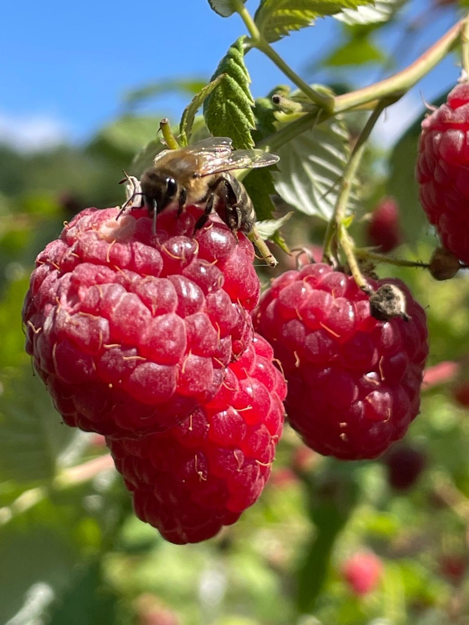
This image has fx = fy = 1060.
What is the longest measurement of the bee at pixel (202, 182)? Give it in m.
Looks like 0.014m.
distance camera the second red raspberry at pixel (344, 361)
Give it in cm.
It's 10.6cm away.
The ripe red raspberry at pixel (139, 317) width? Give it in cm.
It's about 2.1cm across.
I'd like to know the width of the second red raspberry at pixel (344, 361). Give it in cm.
Somewhere near 2.0cm.
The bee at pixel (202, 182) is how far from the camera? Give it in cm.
Depth: 9.4cm.
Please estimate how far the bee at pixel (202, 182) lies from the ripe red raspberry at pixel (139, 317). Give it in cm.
Roughly 1.4cm.
